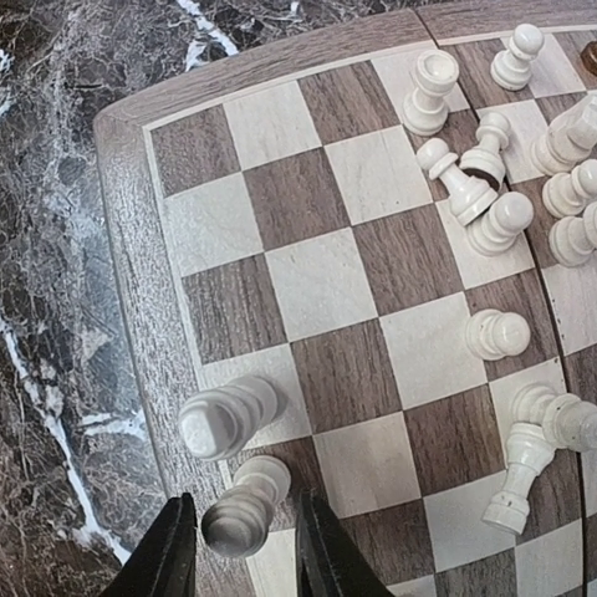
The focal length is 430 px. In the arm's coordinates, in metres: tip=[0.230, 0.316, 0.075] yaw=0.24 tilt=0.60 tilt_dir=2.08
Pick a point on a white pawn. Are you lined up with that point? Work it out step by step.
White pawn: at (235, 527)
Going straight down, the gripper lands at: (246, 515)
Offset right in the image ~ 0.000 m
Offset up in the image ~ 0.001 m
Image right, in the arm's axes = (cos(yaw), sin(yaw)) = (cos(0.24), sin(0.24)) = (0.971, 0.238)
Image up, in the arm's axes = (-sin(yaw), cos(yaw)) = (-0.238, 0.971)
Move = offset right * image right + offset up * image up = 0.000 * (0.971, 0.238) + 0.001 * (-0.238, 0.971) = (0.000, 0.001) m
Goal = tip + move = (0.230, 0.316) + (0.000, 0.001) = (0.230, 0.317) m
Length of the move = sqrt(0.000**2 + 0.001**2) = 0.001 m
Lined up (within 0.02 m)? 0.001 < 0.02, so yes
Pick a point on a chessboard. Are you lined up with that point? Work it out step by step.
Chessboard: at (290, 251)
Going straight down, the gripper lands at: (246, 515)
Offset right in the image ~ 0.008 m
Offset up in the image ~ 0.072 m
Image right, in the arm's axes = (cos(yaw), sin(yaw)) = (cos(0.24), sin(0.24)) = (0.971, 0.238)
Image up, in the arm's axes = (-sin(yaw), cos(yaw)) = (-0.238, 0.971)
Move = offset right * image right + offset up * image up = 0.008 * (0.971, 0.238) + 0.072 * (-0.238, 0.971) = (-0.009, 0.072) m
Goal = tip + move = (0.230, 0.316) + (-0.009, 0.072) = (0.221, 0.388) m
Length of the move = sqrt((-0.009)**2 + 0.072**2) = 0.073 m
Lined up (within 0.02 m)? 0.073 >= 0.02, so no
